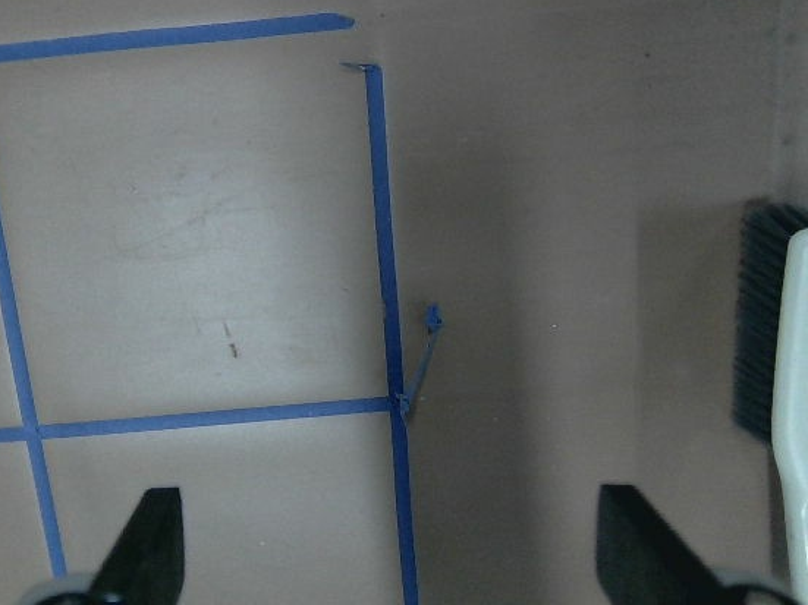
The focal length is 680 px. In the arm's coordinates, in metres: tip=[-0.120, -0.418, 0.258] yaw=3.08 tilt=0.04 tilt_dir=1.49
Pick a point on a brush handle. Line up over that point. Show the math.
Brush handle: at (789, 393)
Where the gripper would land: (365, 283)
Error right in the image ≈ 0.238 m
Error up in the image ≈ -0.058 m
Image right, in the arm's axes = (cos(yaw), sin(yaw)) = (cos(3.08), sin(3.08)) = (-0.998, 0.062)
Image up, in the arm's axes = (-sin(yaw), cos(yaw)) = (-0.062, -0.998)
Move = error right * image right + error up * image up = 0.238 * (-0.998, 0.062) + (-0.058) * (-0.062, -0.998) = (-0.234, 0.073) m
Goal = tip + move = (-0.120, -0.418) + (-0.234, 0.073) = (-0.354, -0.345) m
Distance to move = sqrt((-0.234)^2 + 0.073^2) = 0.245 m
Lined up before moving (within 0.02 m)? 0.245 >= 0.02, so no
